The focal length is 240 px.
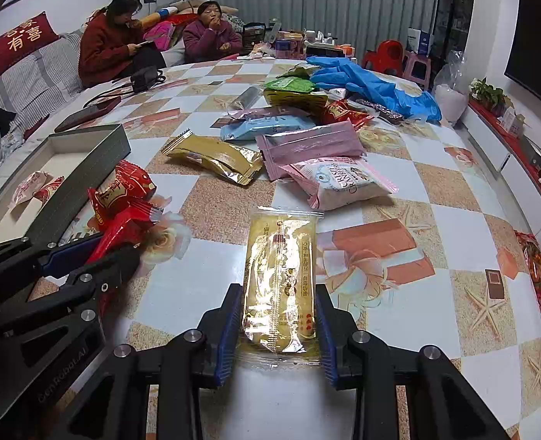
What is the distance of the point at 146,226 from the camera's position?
14.0cm

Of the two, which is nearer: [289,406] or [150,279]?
[289,406]

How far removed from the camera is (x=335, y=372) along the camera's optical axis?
0.062 meters

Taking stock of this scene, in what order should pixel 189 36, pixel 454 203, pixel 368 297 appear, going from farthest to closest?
pixel 189 36
pixel 454 203
pixel 368 297

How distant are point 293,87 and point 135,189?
271 millimetres

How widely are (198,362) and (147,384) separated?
23 mm

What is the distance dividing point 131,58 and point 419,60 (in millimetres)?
2786

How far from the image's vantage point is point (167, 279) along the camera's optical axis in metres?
0.131

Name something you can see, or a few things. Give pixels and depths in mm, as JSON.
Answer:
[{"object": "flat golden-yellow packet", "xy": [280, 275], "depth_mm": 116}]

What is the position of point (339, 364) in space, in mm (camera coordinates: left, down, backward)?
(-22, 47, -65)

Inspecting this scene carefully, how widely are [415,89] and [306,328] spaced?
0.520 meters

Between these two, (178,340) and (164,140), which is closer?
(178,340)

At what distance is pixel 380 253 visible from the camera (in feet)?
0.459

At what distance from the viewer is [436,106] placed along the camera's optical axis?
0.850 feet

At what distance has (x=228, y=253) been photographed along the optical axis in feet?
0.467

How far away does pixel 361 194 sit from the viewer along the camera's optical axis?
159 millimetres

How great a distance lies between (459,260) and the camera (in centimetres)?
13.2

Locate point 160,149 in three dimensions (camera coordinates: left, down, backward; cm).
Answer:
(11.6, -7.5, -22.4)
